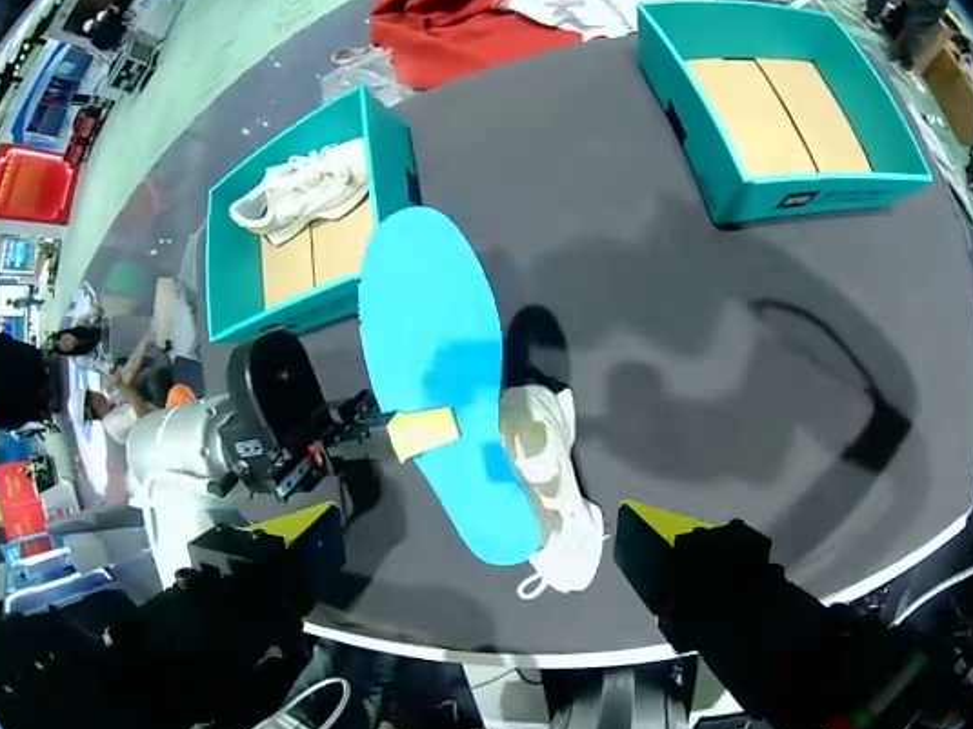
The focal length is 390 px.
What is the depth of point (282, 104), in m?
1.75
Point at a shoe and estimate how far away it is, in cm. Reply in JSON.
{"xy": [537, 417], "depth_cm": 40.2}
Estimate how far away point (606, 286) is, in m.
0.47
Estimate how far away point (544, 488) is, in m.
0.42
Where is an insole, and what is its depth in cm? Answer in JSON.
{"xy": [431, 339], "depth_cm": 22.3}
